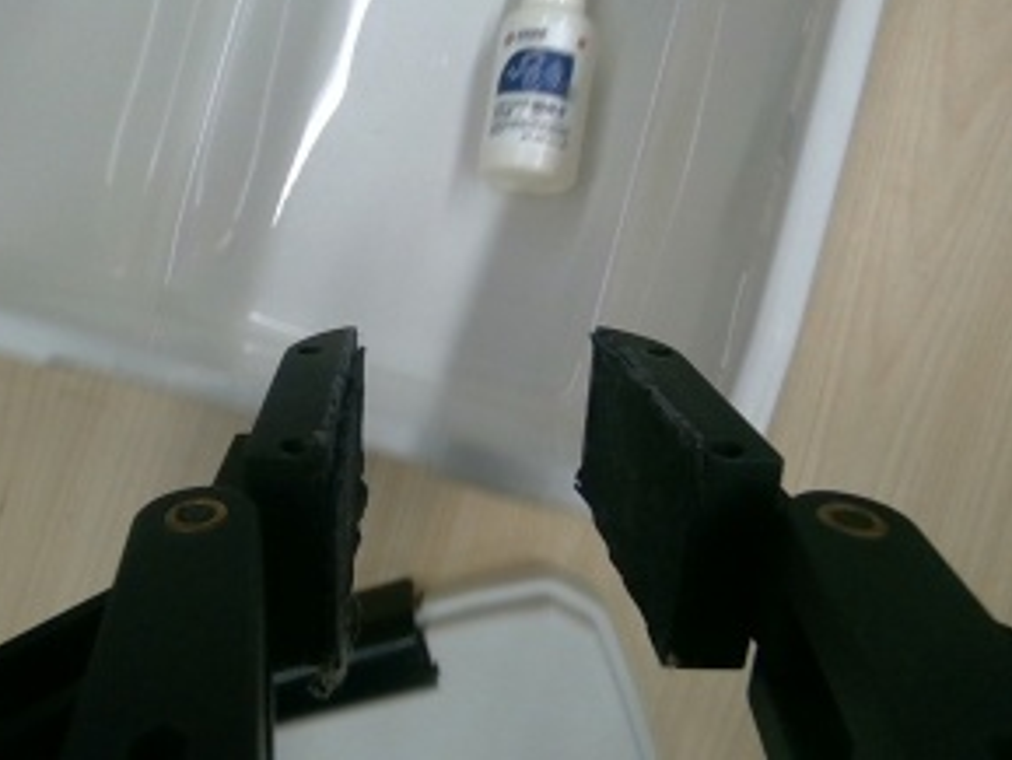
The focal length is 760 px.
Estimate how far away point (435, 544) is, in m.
0.259
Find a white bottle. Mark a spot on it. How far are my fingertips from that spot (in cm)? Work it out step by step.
Where the fingertips would meet: at (474, 390), depth ≈ 11.4 cm
White bottle: at (548, 40), depth ≈ 24.4 cm
Ahead = object depth − fingertip depth = 24.4 − 11.4 = 13.0 cm
Right of the fingertips ≈ 3.5 cm
Down from the fingertips ≈ -10.4 cm
Distance = √(ahead² + right² + down²) = √(13.0² + 3.5² + (-10.4)²) = 17.0 cm
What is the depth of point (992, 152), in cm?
24.9
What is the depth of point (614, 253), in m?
0.258
